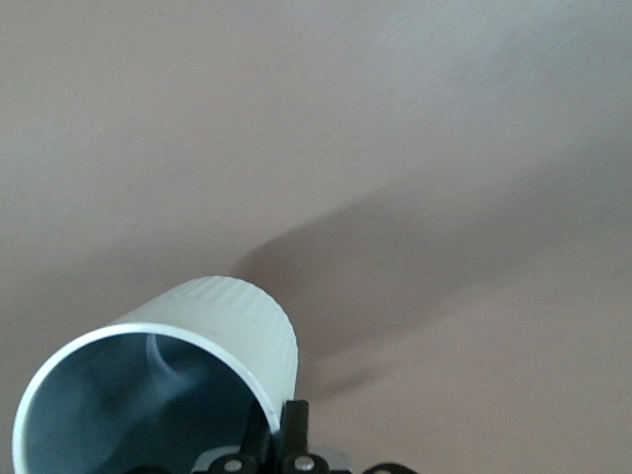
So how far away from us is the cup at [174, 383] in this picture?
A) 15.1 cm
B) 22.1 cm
B
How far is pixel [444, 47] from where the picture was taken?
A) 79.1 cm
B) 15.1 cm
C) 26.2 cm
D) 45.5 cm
C
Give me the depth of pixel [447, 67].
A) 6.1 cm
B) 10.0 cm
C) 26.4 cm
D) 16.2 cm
C
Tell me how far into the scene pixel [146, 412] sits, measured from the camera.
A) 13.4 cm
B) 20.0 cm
B
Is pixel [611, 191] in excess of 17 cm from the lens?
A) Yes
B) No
A
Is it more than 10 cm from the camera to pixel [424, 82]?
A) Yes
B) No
A
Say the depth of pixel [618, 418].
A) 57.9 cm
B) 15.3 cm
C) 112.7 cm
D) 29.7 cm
D
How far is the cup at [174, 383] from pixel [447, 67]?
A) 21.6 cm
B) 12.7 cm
A
